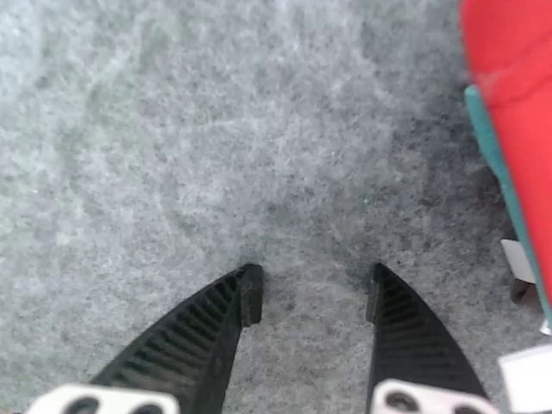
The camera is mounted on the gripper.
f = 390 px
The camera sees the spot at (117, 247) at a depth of 159 millimeters.
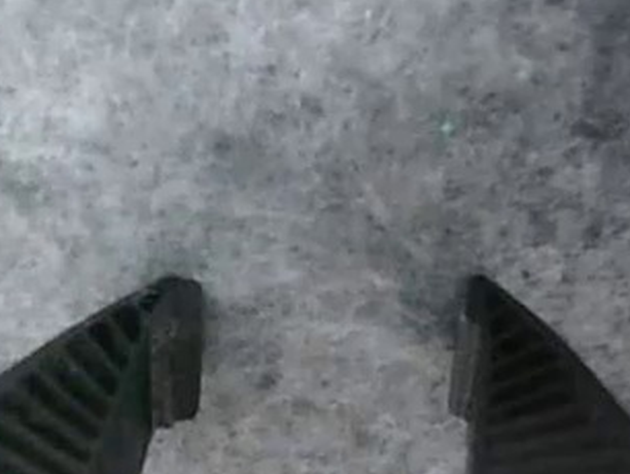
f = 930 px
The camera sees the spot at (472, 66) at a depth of 150 millimeters.
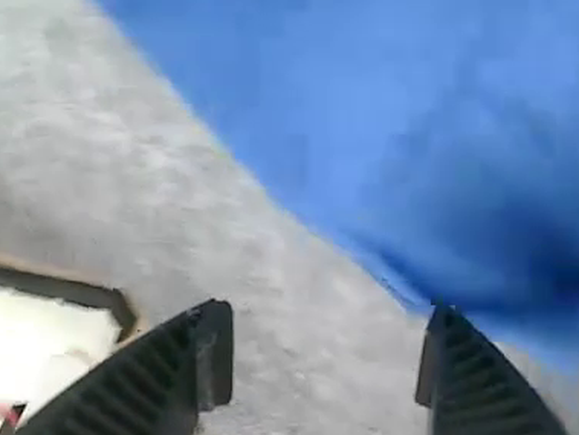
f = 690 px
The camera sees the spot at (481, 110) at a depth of 181 millimeters.
